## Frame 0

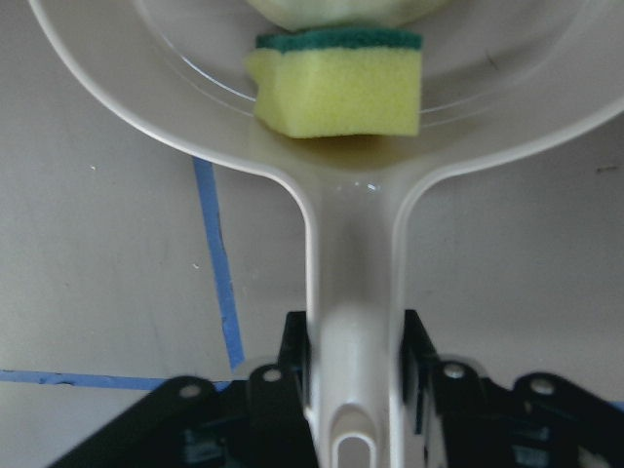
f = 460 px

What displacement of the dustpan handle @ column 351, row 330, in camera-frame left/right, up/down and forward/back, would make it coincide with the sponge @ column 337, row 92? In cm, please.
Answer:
0.5 cm left, 8.0 cm up, 0.3 cm forward
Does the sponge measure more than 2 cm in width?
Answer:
Yes
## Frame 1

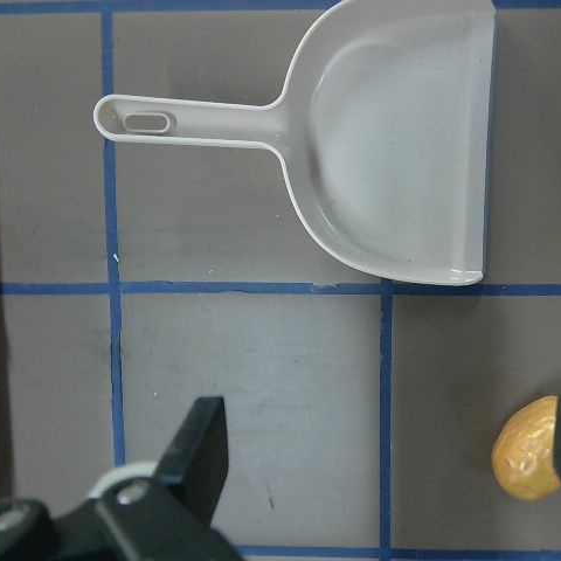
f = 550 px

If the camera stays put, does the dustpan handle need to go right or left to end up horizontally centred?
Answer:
Right
